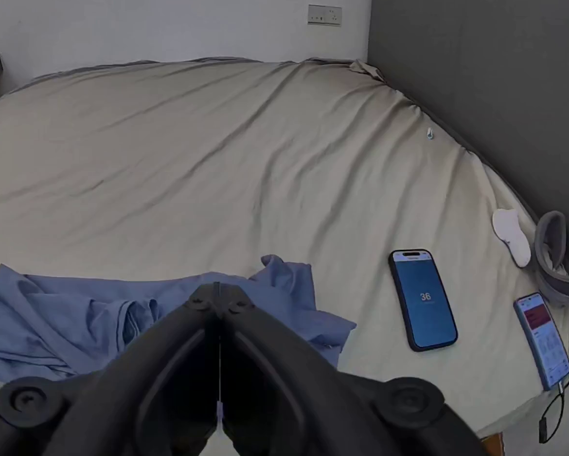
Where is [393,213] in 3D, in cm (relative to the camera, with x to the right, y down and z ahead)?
(19.0, -1.9, 46.7)

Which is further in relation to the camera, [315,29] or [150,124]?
[315,29]

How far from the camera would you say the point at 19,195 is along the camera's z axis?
0.373 metres

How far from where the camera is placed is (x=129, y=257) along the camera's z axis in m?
0.342

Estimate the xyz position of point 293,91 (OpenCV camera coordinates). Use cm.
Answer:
(4.5, -45.1, 86.0)

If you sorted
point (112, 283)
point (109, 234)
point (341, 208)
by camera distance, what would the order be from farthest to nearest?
point (341, 208)
point (109, 234)
point (112, 283)

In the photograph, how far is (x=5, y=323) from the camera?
0.655 ft

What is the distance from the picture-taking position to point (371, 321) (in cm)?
32.9

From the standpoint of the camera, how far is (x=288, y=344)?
78mm

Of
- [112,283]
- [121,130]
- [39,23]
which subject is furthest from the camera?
[39,23]

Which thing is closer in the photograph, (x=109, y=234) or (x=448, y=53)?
(x=109, y=234)

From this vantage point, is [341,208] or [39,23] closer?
[341,208]

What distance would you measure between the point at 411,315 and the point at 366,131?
49.8cm

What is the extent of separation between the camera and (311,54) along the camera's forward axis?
4.100 ft

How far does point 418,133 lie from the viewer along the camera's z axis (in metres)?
0.715

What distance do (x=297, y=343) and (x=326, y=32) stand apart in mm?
1500

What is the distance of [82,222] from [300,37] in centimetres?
132.3

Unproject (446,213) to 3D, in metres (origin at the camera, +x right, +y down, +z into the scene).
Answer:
(0.305, -0.013, 0.475)

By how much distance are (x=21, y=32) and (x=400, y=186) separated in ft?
6.604

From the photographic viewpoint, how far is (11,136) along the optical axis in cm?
52.0

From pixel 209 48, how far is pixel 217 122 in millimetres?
832

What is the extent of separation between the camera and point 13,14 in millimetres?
681

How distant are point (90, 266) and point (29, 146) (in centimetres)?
51.8
